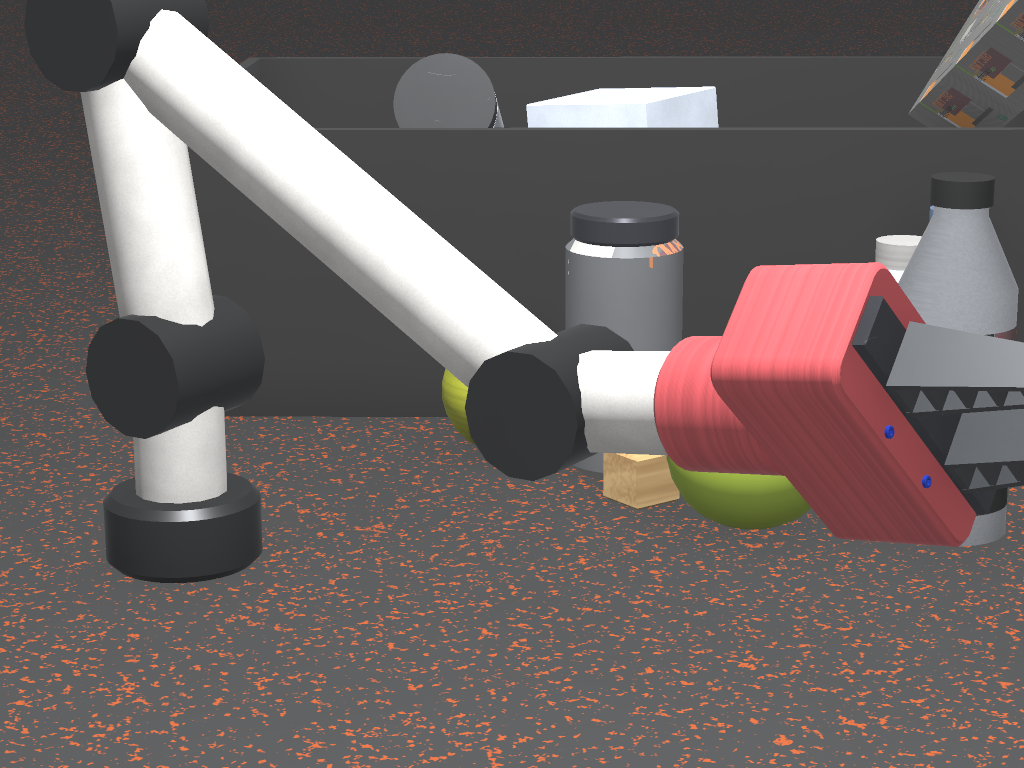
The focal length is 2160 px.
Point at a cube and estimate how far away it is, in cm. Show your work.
Pixel: (638, 480)
Endpoints: (603, 481), (673, 481)
Span in pixels = 673 - 603 = 70 px
Real span ~ 3.6 cm
Depth = focal length * real span / span in pixels = 2160 * 3.6 / 70 = 111.1 cm
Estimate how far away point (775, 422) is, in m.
0.81
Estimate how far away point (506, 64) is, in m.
1.61
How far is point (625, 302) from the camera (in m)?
1.12
